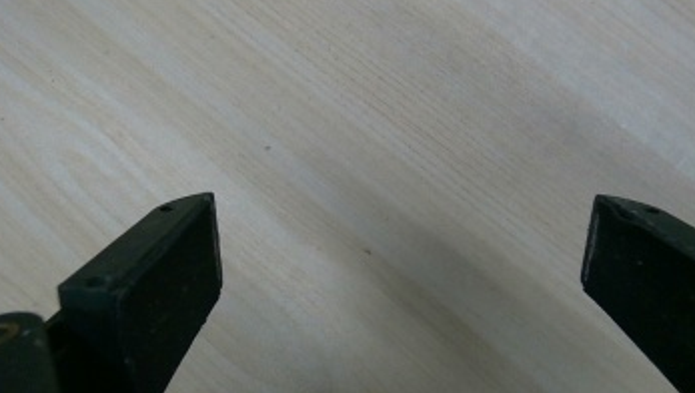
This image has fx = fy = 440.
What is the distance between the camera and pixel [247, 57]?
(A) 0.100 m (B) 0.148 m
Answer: B
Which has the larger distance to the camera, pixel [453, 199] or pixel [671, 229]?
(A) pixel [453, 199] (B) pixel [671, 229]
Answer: A
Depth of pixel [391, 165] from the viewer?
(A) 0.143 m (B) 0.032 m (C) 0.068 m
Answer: A
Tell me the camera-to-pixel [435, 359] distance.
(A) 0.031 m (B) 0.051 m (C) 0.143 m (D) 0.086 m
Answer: C
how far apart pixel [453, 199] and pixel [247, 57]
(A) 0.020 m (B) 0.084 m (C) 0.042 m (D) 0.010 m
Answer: B
